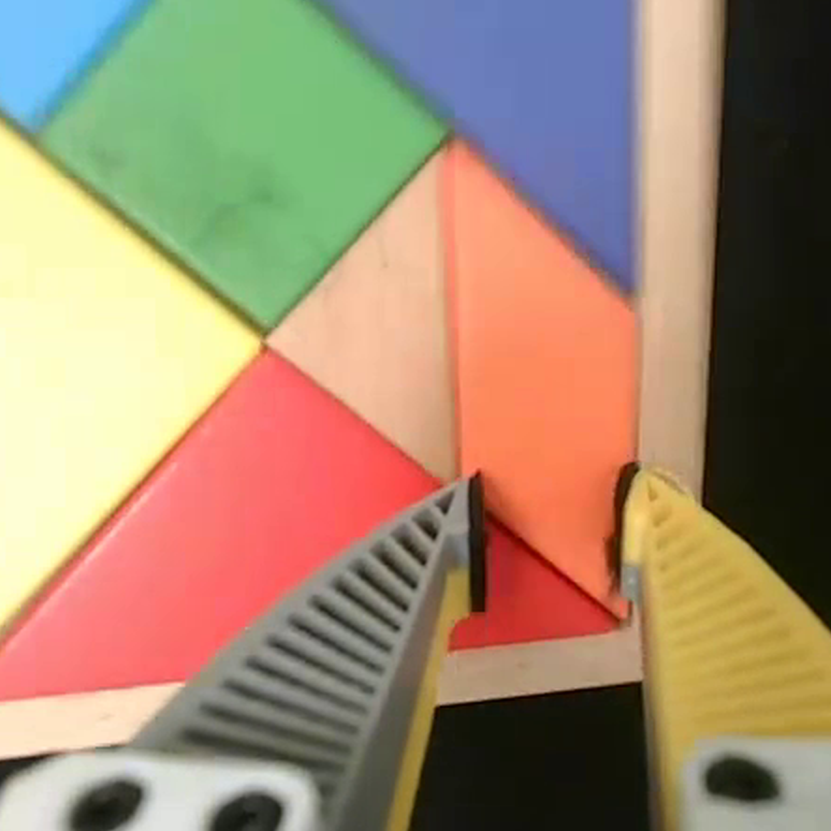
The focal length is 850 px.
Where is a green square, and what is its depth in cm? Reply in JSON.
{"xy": [236, 135], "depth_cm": 10.8}
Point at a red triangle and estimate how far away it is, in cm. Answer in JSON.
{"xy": [229, 528], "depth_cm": 12.2}
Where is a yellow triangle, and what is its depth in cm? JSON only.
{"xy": [58, 332], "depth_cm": 11.1}
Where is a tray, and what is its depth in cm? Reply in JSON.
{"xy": [680, 163], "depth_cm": 11.8}
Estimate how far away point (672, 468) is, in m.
0.130
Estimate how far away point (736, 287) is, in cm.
12.9
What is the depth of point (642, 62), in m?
0.113
